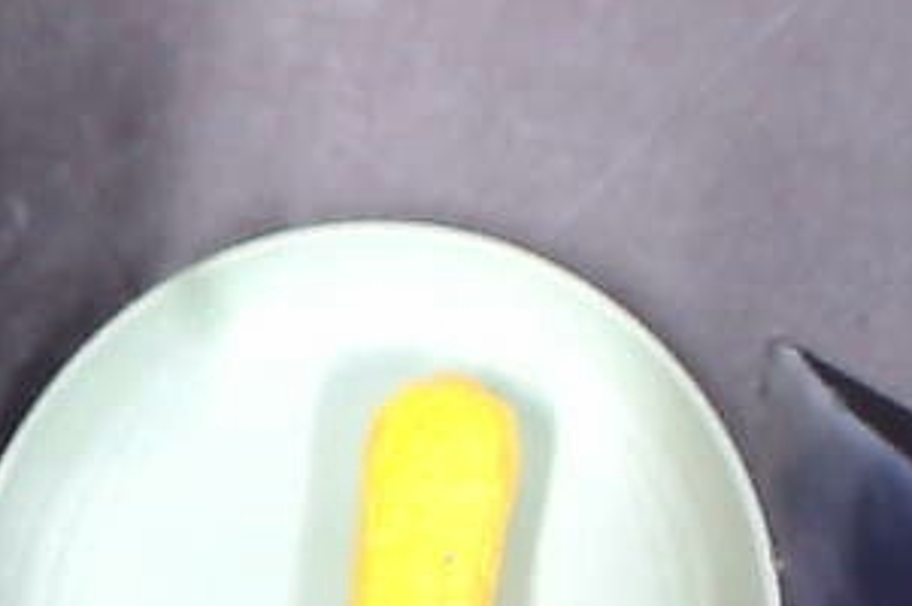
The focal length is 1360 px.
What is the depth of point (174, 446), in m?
0.38
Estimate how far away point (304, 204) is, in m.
0.42
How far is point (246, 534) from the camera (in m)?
0.36
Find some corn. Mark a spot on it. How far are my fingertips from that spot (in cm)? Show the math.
Where the fingertips would meet: at (359, 374), depth ≈ 13.4 cm
Corn: at (440, 465), depth ≈ 33.2 cm
Ahead = object depth - fingertip depth = 33.2 - 13.4 = 19.8 cm
Right of the fingertips ≈ 2.0 cm
Down from the fingertips ≈ 6.0 cm
Straight-line distance = √(ahead² + right² + down²) = √(19.8² + 2.0² + 6.0²) = 20.8 cm
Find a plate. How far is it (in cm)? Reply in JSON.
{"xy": [149, 601], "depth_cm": 35.6}
